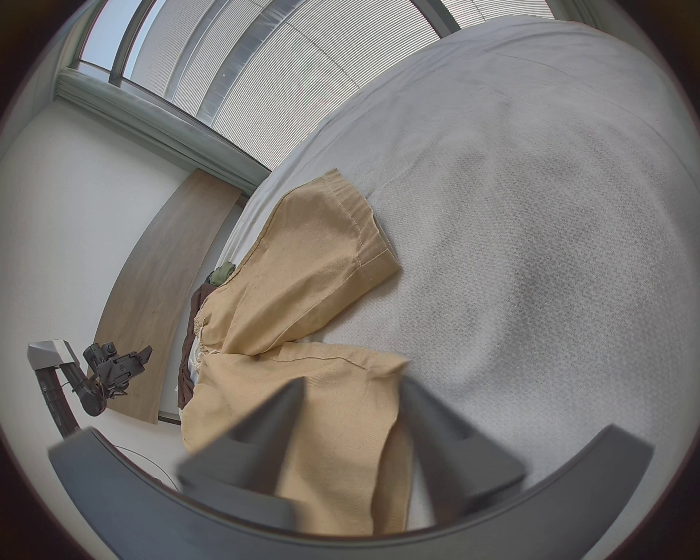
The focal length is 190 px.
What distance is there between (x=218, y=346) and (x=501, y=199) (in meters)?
0.454

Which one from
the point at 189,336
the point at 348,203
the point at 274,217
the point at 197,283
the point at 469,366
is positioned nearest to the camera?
the point at 469,366

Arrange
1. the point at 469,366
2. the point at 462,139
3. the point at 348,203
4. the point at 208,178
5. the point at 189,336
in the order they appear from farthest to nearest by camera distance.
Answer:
the point at 208,178
the point at 189,336
the point at 348,203
the point at 462,139
the point at 469,366

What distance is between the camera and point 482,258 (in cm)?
7.9

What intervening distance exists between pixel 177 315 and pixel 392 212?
1094 mm

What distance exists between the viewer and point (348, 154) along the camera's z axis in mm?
264

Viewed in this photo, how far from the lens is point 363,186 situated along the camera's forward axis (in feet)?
0.595

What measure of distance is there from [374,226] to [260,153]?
4.621 ft

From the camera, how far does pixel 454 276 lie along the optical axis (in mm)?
87

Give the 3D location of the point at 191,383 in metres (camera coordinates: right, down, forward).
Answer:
(-0.403, 0.262, 0.355)

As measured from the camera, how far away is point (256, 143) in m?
1.001

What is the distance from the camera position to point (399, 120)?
0.671 ft

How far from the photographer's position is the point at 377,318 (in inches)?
4.36

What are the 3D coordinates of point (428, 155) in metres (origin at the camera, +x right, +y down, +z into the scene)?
(0.066, -0.104, 0.132)

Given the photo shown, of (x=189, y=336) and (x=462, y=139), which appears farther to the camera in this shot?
(x=189, y=336)

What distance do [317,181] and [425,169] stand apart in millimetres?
176

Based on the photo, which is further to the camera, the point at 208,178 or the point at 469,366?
the point at 208,178

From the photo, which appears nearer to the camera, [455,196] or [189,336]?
[455,196]

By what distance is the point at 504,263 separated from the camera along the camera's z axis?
7.0cm

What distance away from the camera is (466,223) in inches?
3.56

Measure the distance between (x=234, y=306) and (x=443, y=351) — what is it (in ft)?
1.199

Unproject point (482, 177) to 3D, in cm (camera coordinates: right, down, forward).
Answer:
(8.0, -6.2, 9.0)

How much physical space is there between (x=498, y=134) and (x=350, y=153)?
8.56 inches
